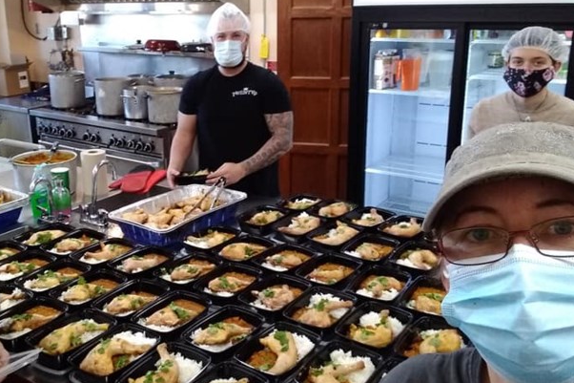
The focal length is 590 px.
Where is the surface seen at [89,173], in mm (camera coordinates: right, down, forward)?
(-1065, -97, 3107)

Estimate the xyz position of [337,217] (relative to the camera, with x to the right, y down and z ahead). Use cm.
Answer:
(23, 12, 278)

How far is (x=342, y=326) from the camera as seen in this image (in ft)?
6.34

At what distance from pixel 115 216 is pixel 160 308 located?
67 cm

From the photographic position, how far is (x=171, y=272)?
2.30 meters

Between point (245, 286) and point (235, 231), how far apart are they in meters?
0.49

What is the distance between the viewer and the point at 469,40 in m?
3.80

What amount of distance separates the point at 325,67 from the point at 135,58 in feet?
7.37

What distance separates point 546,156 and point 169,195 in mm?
2127

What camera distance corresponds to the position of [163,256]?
2453 mm

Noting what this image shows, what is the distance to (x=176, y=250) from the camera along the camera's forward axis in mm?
2529

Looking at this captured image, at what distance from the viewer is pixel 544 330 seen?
0.97 metres

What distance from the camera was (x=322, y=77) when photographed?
462cm

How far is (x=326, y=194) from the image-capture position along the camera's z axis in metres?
4.86

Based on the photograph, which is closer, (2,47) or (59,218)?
(59,218)

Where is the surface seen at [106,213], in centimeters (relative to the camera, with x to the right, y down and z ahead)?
(-88, 11, 282)

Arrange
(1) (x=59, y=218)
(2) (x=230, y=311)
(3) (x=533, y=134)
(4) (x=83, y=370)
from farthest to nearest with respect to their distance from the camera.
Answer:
1. (1) (x=59, y=218)
2. (2) (x=230, y=311)
3. (4) (x=83, y=370)
4. (3) (x=533, y=134)

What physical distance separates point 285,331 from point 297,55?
3.16 m

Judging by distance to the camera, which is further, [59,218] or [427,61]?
[427,61]

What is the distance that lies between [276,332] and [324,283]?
377mm

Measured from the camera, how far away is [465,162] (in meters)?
1.02

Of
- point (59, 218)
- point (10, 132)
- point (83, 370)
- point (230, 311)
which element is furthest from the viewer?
point (10, 132)
